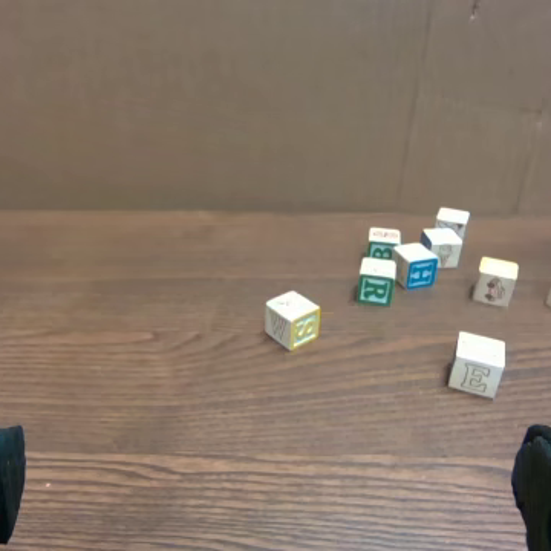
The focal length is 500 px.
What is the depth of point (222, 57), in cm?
55.8
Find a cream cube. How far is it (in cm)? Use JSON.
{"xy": [440, 238], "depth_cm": 49.0}
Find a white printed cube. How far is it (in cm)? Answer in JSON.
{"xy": [481, 351], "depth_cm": 33.6}
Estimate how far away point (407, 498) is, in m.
0.27
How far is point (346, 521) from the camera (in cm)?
26.2
